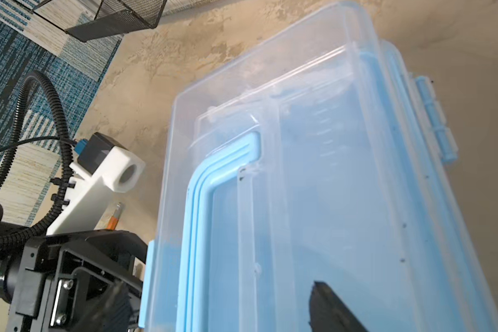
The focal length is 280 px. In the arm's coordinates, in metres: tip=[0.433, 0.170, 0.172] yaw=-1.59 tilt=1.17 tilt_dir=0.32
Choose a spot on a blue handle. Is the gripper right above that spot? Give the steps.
Blue handle: pixel (196, 249)
Spot straight below the gripper: (355, 320)
Offset right in the picture ≈ -0.021 m
Offset up in the picture ≈ 0.023 m
Picture right, in the arm's axes = (cos(yaw), sin(yaw)) = (cos(-1.59), sin(-1.59)) = (-0.019, -1.000)
Picture up, in the arm's axes = (-sin(yaw), cos(yaw)) = (1.000, -0.019)
Move = offset right * picture right + offset up * picture up = -0.021 * (-0.019, -1.000) + 0.023 * (1.000, -0.019) = (0.023, 0.021) m
Target = tip + move = (0.433, 0.170) + (0.023, 0.021) = (0.456, 0.191) m
Length of the move = sqrt(0.023^2 + 0.021^2) = 0.031 m
Lined up (within 0.02 m)? 0.031 >= 0.02, so no
